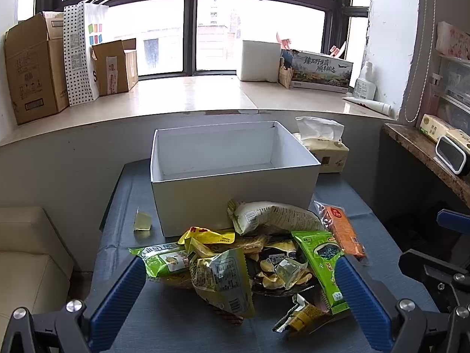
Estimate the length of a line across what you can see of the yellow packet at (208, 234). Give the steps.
Actual size ≈ 7.2 cm
Edges: (182, 235), (234, 234)
Size in the image = √((234 − 182)² + (235 − 234)²) = 52 px
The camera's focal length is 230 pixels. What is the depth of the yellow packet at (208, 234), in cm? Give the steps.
Depth = focal length × actual size / size in the image = 230 × 7.2 / 52 = 31.8 cm
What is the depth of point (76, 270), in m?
0.82
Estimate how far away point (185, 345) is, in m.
0.24
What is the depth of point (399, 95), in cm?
64.8
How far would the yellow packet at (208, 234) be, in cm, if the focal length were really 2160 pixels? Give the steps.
Depth = focal length × actual size / size in the image = 2160 × 7.2 / 52 = 299.1 cm
